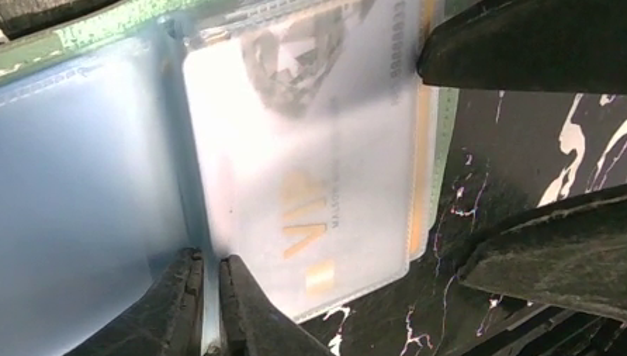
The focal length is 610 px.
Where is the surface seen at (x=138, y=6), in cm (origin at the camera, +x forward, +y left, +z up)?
(11.0, 3.3, 3.2)

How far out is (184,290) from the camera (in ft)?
0.369

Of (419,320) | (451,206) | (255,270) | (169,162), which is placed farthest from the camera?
(419,320)

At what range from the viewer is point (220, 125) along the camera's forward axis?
0.124 metres

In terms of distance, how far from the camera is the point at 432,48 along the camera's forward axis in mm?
136

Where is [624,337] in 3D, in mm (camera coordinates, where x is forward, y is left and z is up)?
(408, -191, -99)

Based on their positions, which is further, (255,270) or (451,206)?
(451,206)

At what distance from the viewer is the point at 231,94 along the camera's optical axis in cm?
12.2

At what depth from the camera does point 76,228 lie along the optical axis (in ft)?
0.386

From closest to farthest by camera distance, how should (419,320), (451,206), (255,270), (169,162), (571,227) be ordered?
(571,227) → (169,162) → (255,270) → (451,206) → (419,320)

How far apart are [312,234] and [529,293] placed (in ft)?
0.189

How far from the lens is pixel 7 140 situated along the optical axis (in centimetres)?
10.1

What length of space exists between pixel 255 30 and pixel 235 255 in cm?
5.4

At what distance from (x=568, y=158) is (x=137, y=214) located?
0.201 m

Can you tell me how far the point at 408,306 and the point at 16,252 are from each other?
17.0 centimetres

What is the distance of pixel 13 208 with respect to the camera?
10.7 cm

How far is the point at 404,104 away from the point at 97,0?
2.97 inches

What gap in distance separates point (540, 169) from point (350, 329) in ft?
0.329

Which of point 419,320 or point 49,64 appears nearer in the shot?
point 49,64

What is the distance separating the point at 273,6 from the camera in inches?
4.76

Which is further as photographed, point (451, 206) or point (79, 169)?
point (451, 206)

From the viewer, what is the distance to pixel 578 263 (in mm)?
103

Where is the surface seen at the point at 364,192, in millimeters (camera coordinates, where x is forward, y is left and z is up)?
(158, -12, -4)
